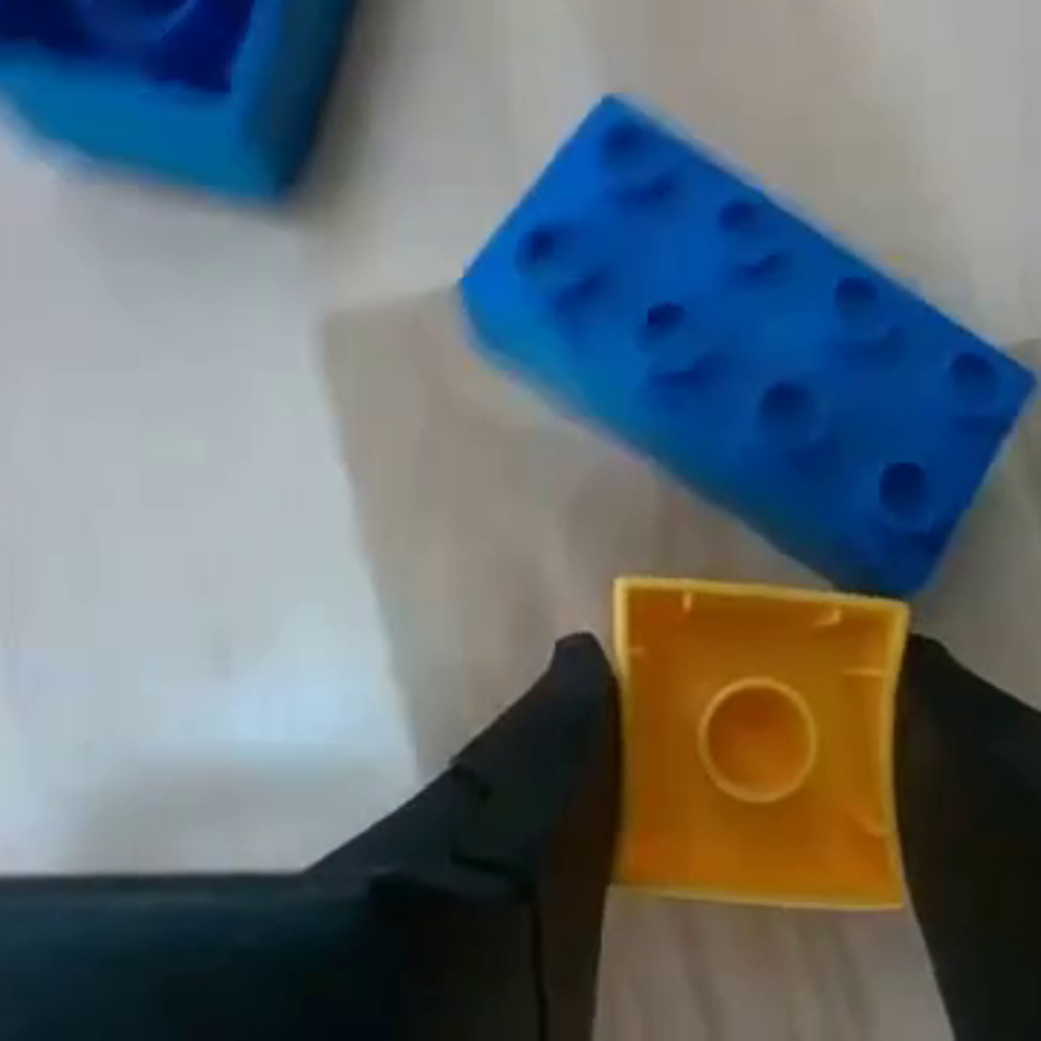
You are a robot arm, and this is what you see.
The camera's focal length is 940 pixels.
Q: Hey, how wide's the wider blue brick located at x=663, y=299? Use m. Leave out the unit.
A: 0.032
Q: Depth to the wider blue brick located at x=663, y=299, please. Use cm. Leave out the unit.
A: 10.4
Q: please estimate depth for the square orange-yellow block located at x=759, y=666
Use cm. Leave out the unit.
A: 10.1
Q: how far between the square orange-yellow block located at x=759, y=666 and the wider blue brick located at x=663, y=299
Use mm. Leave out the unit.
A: 42
